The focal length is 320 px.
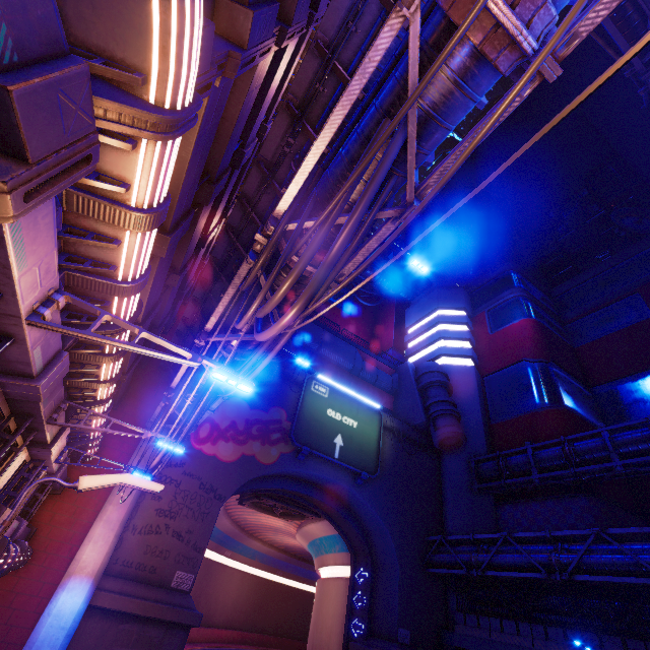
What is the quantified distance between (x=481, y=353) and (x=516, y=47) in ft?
116

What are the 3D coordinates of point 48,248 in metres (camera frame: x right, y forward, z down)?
(-3.36, 3.94, -0.93)

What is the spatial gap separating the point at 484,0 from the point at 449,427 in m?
26.9

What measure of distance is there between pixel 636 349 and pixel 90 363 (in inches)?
1642

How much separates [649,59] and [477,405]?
2637cm

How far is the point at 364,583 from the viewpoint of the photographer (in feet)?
78.5

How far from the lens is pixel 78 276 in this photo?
223 inches

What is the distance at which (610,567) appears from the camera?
50.5 feet

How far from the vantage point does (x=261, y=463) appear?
20578 mm

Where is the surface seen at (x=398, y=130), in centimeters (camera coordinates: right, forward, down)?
(113, 500, -299)

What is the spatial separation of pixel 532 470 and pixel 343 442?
13.8 metres

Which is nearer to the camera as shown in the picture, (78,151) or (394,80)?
(78,151)

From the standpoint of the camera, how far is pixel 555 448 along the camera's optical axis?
76.5 feet

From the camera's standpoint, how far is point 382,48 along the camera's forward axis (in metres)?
4.45

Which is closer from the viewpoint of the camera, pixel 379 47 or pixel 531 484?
pixel 379 47

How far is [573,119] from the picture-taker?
52.6m

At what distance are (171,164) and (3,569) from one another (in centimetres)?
1362

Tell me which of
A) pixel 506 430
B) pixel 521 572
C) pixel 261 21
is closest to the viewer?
pixel 261 21

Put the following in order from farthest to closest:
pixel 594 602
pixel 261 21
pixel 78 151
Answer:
pixel 594 602
pixel 261 21
pixel 78 151

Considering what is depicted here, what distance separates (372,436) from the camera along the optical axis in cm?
2569

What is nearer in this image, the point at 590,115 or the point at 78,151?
the point at 78,151

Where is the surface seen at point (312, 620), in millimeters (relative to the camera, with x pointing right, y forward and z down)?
(-1212, 31016, 28156)

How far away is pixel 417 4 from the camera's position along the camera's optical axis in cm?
394
